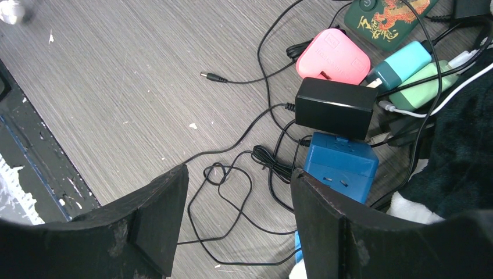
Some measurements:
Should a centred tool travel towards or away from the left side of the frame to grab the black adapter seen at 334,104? away from
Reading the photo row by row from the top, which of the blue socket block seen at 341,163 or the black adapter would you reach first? the black adapter
